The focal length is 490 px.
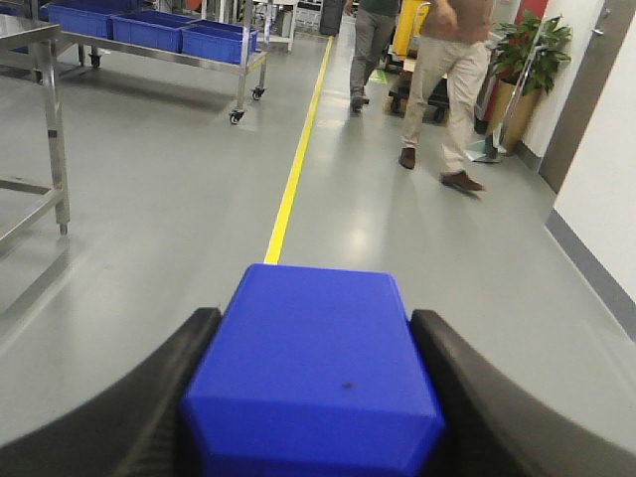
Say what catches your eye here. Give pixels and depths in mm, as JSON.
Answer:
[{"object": "grey floor", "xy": [149, 228], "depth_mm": 2062}, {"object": "blue block", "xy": [313, 383], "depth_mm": 93}]

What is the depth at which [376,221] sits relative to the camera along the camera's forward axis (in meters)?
2.485

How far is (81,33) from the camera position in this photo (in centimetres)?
331.1

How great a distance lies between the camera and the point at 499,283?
216.0 centimetres

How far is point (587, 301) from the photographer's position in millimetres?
2159

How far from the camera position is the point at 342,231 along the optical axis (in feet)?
7.645

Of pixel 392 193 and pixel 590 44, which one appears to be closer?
pixel 392 193

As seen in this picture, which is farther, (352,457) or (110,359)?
(110,359)

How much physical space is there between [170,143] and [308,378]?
298.3 cm

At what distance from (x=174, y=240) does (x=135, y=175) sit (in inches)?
24.76

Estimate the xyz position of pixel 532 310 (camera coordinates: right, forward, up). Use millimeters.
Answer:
(866, 2018, -356)

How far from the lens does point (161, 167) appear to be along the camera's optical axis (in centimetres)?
260.0

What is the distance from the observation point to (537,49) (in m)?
3.440

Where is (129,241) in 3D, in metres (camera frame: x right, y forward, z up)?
(-0.743, 1.950, -0.075)

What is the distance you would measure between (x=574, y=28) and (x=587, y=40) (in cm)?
22.4

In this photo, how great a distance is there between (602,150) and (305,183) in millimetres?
1477

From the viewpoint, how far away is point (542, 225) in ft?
9.217
